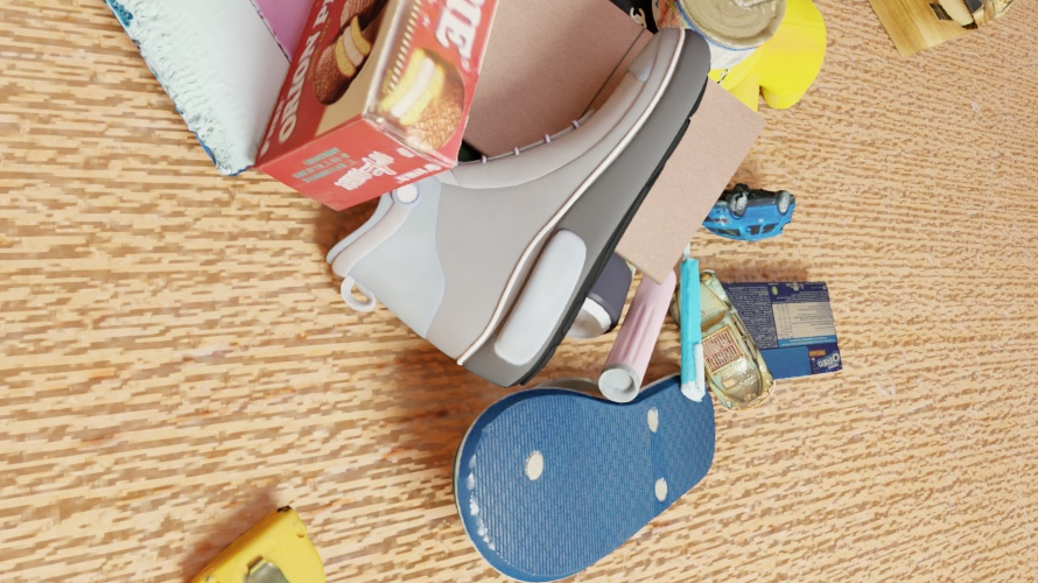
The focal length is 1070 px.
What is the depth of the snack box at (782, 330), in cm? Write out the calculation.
Edges: (727, 294), (828, 294)
Real size across the view: about 8.4 cm
Size in pixels = 828 - 727 = 101 px
Distance = focal length * real size / size in pixels = 1070 * 8.4 / 101 = 89.0 cm
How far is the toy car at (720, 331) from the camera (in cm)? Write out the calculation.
Edges: (680, 274), (750, 406)
Real size across the view: about 11.2 cm
Size in pixels = sqrt((750 - 680)^2 + (406 - 274)^2) = 149 px
Distance = focal length * real size / size in pixels = 1070 * 11.2 / 149 = 80.4 cm
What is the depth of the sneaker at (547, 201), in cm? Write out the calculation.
Edges: (677, 27), (472, 373)
Real size across the view: about 24.6 cm
Size in pixels = sqrt((677 - 472)^2 + (373 - 27)^2) = 402 px
Distance = focal length * real size / size in pixels = 1070 * 24.6 / 402 = 65.5 cm
